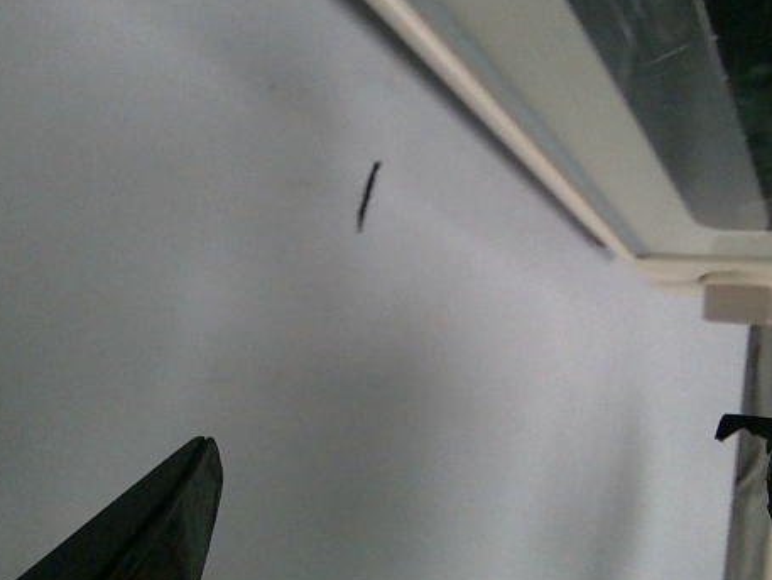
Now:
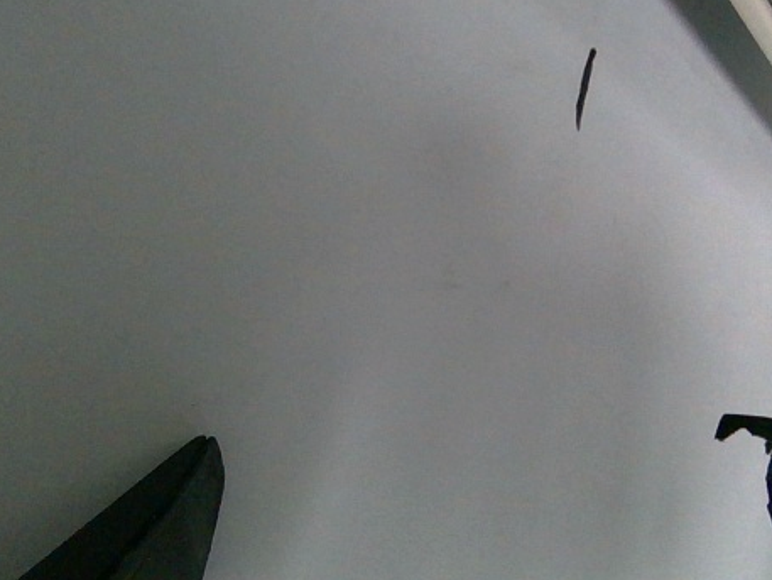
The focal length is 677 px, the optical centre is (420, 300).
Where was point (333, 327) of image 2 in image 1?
[91, 423]
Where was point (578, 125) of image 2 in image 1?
[360, 229]
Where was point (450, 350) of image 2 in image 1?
[217, 437]
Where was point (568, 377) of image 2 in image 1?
[346, 454]
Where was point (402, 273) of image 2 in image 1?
[168, 370]
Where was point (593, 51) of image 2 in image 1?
[377, 164]
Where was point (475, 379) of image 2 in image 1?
[244, 462]
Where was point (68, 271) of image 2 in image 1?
out of view
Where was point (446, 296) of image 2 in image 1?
[215, 389]
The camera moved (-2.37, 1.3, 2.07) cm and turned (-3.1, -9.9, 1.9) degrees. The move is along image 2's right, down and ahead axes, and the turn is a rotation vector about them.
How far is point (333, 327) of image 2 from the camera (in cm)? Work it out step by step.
In image 1: (91, 423)
Lens distortion: small
Corrected for the turn = (91, 423) rotated by (3.1, 9.9, -1.9) degrees = (231, 387)
Disparity in x = 231 - 333 = -102 px
Pixels from centre = 231 - 420 = -189 px
Depth = (focal length × move right - pixels from centre × move ahead) / disparity = (677 × (-2.37) - (-189) × 2.07) / (-102) = (-1604.49 - (-391.23)) / (-102) = -1213.26 / (-102) = 11.9 cm
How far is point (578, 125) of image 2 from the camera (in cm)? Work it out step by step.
In image 1: (360, 229)
Lens distortion: small
Corrected for the turn = (360, 229) rotated by (3.1, 9.9, -1.9) degrees = (474, 192)
Disparity in x = 474 - 578 = -104 px
Pixels from centre = 474 - 420 = 54 px
Depth = (focal length × move right - pixels from centre × move ahead) / disparity = (677 × (-2.37) - 54 × 2.07) / (-104) = (-1604.49 - 111.78) / (-104) = -1716.27 / (-104) = 16.5 cm
